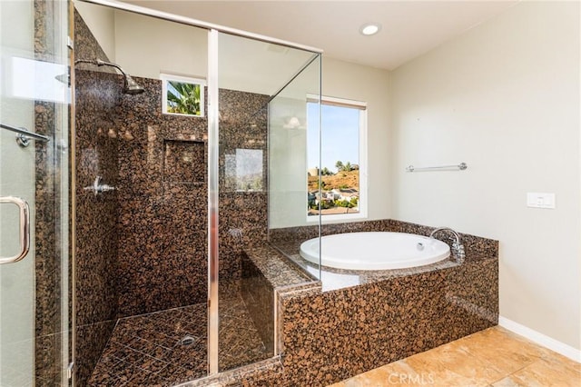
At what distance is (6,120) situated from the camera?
0.96 metres

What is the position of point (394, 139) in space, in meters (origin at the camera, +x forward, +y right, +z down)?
(3.28, 1.32, -0.69)

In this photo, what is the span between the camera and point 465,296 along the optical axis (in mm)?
1960

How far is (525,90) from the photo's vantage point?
79.4 inches

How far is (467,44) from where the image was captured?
95.7 inches

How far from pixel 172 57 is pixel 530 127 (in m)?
3.06

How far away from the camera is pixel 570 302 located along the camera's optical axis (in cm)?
177

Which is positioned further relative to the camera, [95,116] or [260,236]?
[260,236]

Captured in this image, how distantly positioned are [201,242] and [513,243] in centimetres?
270

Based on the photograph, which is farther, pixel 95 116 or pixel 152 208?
pixel 152 208

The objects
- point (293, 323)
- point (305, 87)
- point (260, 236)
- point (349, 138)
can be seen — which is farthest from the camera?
point (349, 138)

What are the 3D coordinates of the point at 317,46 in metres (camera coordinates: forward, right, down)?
(2.74, 0.29, -1.56)

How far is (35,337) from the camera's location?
1.08 meters

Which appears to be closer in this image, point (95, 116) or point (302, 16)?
point (95, 116)

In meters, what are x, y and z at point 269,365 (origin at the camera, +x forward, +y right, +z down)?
(1.40, -0.12, 0.93)

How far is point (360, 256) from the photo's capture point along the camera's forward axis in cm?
285

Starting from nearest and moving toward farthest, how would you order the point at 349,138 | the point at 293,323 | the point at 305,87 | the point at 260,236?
1. the point at 293,323
2. the point at 305,87
3. the point at 260,236
4. the point at 349,138

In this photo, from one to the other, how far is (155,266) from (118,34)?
2047mm

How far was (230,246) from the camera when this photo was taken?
226 centimetres

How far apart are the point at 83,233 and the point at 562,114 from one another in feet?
10.6

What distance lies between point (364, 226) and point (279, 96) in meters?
1.82

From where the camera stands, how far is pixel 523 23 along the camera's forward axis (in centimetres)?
202

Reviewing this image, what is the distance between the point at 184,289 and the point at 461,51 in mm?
3502
